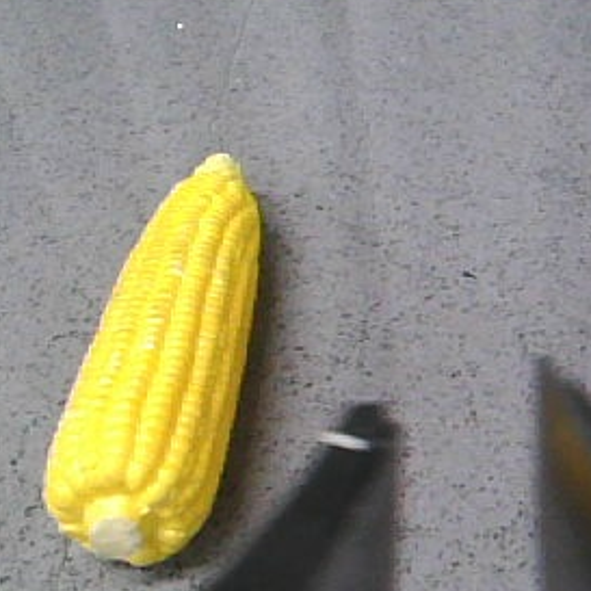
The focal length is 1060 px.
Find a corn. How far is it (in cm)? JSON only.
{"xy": [135, 468], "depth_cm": 29.3}
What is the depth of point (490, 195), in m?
0.455
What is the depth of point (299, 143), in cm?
49.6
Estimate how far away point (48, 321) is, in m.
0.410
